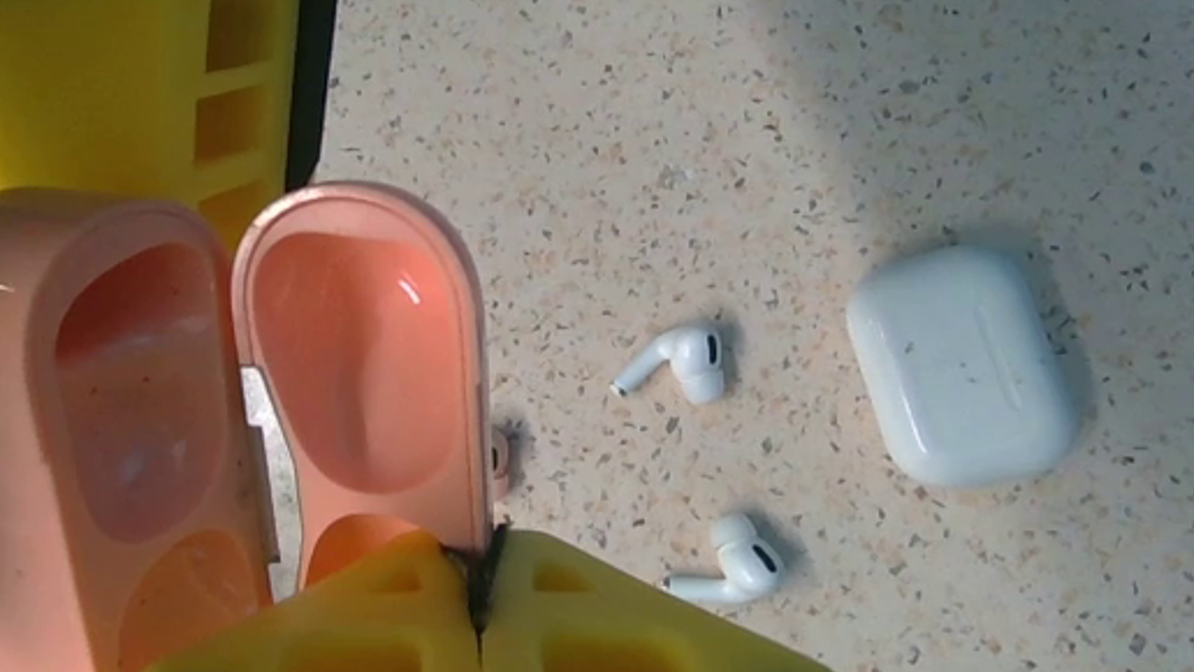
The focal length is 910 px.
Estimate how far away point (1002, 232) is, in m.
0.247
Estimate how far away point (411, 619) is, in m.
0.071
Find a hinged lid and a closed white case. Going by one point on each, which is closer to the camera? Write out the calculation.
Hinged lid: pixel (362, 362), depth ≈ 8.4 cm
Closed white case: pixel (970, 362), depth ≈ 22.5 cm
Depths: 8.4 < 22.5
Closer to the camera: hinged lid
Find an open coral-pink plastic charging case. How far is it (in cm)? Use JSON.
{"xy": [75, 422], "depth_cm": 8.1}
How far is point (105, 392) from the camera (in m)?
0.083
